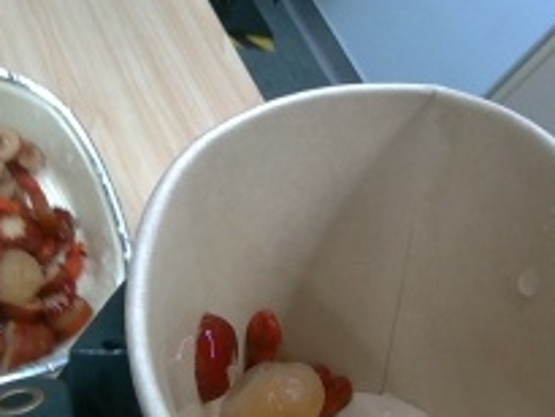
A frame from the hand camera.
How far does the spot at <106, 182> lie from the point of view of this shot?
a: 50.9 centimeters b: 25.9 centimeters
b
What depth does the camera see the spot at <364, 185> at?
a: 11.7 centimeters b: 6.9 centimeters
a
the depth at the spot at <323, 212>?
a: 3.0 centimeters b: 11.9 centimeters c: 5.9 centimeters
b
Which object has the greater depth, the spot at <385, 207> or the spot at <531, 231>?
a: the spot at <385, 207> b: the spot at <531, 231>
a
